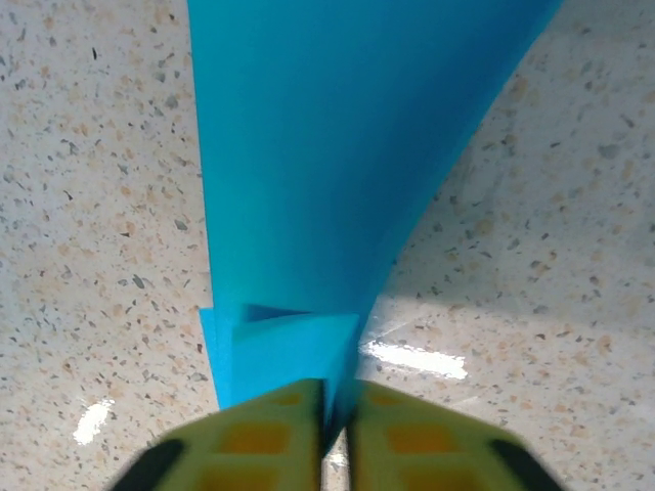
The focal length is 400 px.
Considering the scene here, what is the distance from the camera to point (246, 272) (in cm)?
12.2

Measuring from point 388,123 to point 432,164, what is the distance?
0.015 metres

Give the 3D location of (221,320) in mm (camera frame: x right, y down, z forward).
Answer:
(-35, 23, 129)

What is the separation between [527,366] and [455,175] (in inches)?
2.35

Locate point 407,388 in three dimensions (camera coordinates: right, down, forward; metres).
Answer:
(0.025, 0.043, 0.124)

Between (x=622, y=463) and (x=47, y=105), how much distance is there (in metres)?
0.202

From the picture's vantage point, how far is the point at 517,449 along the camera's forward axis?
59 mm

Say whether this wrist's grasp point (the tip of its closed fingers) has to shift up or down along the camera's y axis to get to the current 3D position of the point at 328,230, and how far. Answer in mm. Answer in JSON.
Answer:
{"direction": "up", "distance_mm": 40}

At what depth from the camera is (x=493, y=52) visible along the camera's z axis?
3.62 inches

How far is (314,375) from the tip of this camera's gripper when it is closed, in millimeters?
37

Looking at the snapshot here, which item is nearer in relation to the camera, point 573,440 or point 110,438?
point 573,440

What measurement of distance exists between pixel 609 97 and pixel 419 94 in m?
0.043

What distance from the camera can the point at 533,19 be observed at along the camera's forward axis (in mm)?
89

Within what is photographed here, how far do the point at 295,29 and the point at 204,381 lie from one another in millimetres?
113

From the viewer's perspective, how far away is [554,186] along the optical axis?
99 mm

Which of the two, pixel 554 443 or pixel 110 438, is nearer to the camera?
pixel 554 443

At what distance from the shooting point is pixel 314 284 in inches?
4.71

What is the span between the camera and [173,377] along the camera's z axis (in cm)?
14.1

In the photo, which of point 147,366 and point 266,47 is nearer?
point 266,47

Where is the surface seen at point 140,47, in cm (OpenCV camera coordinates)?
(-5.1, -5.4, 10.7)

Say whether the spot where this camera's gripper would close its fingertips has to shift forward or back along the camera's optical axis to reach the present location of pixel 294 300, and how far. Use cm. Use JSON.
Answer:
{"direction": "forward", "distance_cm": 2.9}

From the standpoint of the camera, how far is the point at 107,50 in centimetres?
10.9

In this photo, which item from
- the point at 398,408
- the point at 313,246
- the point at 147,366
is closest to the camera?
the point at 398,408

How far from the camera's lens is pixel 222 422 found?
0.068 meters

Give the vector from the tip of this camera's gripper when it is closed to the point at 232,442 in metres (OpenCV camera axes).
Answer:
(-0.017, -0.002, -0.026)

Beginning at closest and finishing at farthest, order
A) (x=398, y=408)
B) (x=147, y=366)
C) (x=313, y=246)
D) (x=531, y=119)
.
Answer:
(x=398, y=408) < (x=531, y=119) < (x=313, y=246) < (x=147, y=366)

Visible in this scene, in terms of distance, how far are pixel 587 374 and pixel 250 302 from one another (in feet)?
0.330
